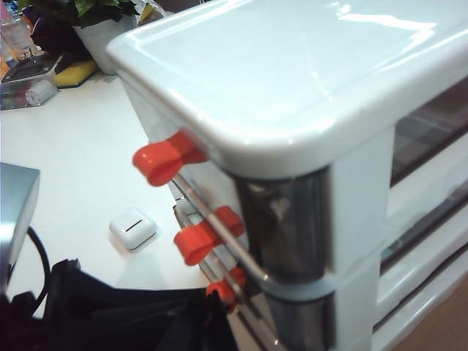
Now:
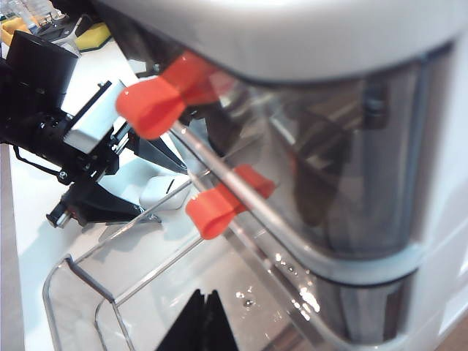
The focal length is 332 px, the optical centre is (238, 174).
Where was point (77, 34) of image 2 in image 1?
[57, 71]
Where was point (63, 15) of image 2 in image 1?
[43, 52]
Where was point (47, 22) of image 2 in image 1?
[26, 57]
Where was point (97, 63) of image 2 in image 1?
[76, 100]
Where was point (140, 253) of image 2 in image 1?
hidden
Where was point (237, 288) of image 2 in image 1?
hidden
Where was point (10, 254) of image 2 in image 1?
out of view
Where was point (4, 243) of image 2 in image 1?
out of view
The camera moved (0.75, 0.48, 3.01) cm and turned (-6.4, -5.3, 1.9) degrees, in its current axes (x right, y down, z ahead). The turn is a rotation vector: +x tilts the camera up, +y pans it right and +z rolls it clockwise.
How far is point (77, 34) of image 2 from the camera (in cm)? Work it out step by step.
Same point in image 1: (57, 71)
Lens distortion: small
With the camera's turn undone = (57, 71) rotated by (6.4, 5.3, -1.9) degrees = (85, 40)
Disparity in x = 85 - 77 = 8 px, too small to triangulate
Depth: about 88.8 cm
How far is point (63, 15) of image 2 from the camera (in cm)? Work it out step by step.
Same point in image 1: (43, 52)
Lens distortion: small
With the camera's turn undone = (43, 52) rotated by (6.4, 5.3, -1.9) degrees = (70, 21)
Disparity in x = 70 - 63 = 7 px, too small to triangulate
Depth: about 99.6 cm
